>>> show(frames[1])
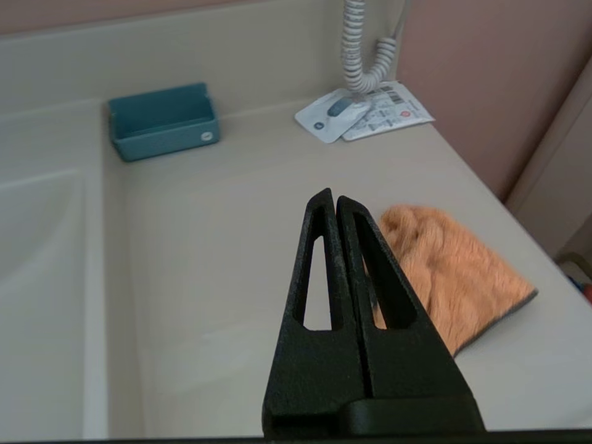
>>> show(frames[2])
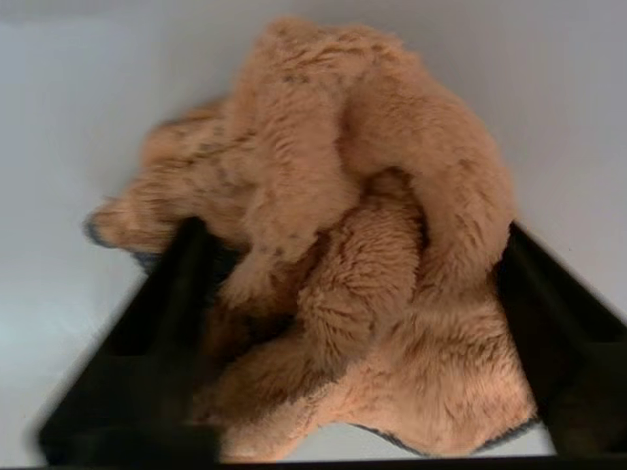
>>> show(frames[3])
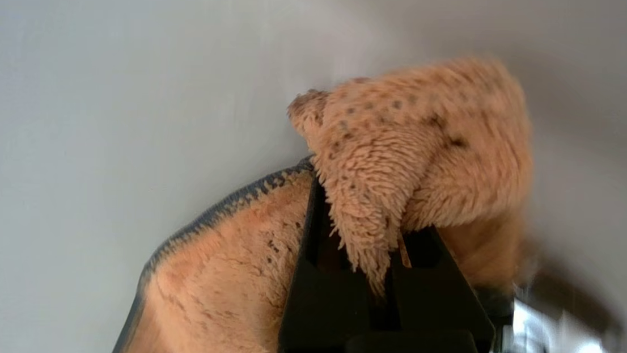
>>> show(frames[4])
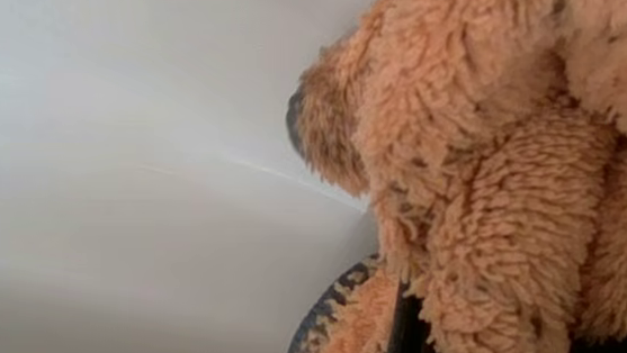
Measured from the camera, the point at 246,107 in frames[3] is 14 cm away.
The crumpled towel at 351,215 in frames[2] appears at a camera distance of 9 cm.
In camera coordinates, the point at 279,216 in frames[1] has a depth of 40 cm.
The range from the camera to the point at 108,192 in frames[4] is 17 cm.
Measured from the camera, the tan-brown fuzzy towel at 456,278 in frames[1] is 32 cm away.
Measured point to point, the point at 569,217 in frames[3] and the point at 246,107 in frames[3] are 13 cm apart.
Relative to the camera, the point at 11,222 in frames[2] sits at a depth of 13 cm.
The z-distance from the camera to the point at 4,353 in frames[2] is 15 cm.
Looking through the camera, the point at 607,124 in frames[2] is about 12 cm away.
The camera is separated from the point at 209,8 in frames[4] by 14 cm.
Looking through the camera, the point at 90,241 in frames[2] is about 13 cm away.
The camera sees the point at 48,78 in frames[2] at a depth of 11 cm.
